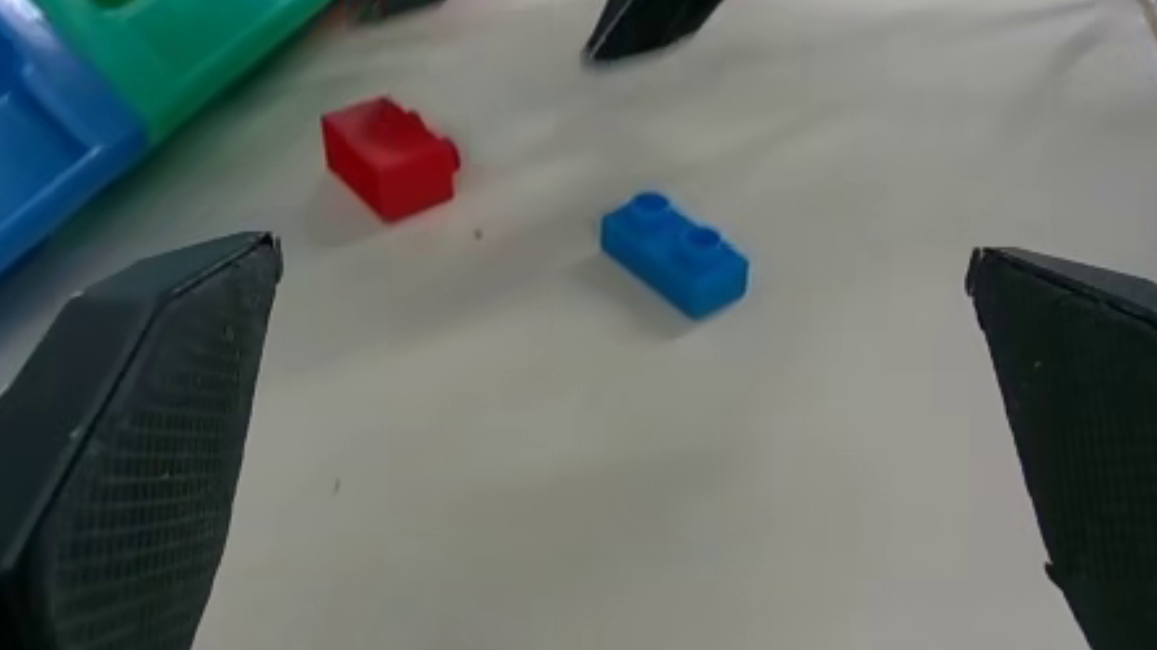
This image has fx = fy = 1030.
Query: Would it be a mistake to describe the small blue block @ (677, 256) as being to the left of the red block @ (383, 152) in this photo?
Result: yes
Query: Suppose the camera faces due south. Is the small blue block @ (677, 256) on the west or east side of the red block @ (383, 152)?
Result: west
